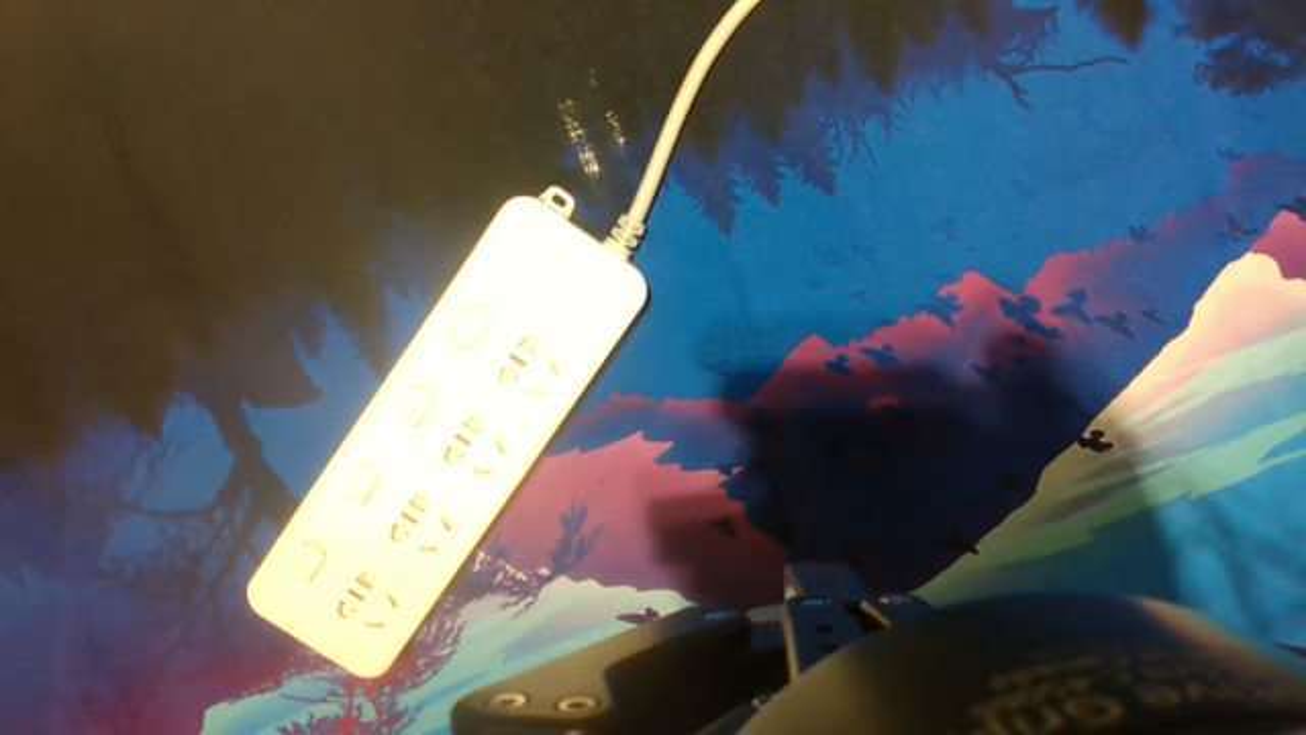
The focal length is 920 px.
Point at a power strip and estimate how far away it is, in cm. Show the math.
Pixel: (541, 303)
Edge pixels: (308, 645), (587, 235)
Size in the image = sqrt((587 - 308)**2 + (645 - 235)**2) = 496 px
Actual size ~ 22.8 cm
Depth = focal length * actual size / size in the image = 920 * 22.8 / 496 = 42.3 cm
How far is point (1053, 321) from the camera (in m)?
0.423
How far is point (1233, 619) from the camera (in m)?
0.448
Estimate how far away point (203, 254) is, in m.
0.411
